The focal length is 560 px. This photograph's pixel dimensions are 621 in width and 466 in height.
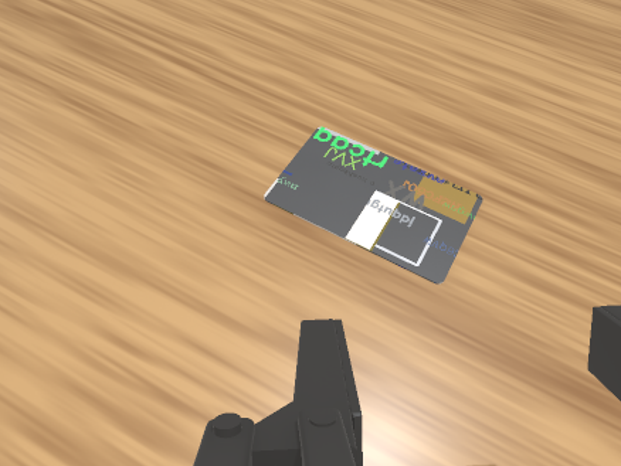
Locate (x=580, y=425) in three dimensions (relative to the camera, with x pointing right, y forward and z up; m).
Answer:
(0.095, 0.200, -0.068)

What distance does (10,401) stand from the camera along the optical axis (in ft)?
0.63

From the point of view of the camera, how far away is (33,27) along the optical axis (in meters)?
0.31

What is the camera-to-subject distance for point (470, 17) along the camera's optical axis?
33.7 centimetres

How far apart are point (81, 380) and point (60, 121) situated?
0.438ft

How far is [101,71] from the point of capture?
0.952 ft

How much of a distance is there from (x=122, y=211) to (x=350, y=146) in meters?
0.11

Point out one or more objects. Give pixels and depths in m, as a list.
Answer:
- card [377, 203]: 0.250 m

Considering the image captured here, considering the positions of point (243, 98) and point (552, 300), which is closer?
point (552, 300)

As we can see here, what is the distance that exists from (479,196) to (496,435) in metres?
0.11

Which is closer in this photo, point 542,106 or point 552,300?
point 552,300

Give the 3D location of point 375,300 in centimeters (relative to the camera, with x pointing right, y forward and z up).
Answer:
(2.6, 22.3, -2.7)

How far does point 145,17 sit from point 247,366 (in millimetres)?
219

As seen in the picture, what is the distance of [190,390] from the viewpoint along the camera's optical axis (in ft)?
0.65

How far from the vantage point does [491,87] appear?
11.87 inches

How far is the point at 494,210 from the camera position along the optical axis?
253 millimetres

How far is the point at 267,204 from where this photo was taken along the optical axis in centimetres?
24.7
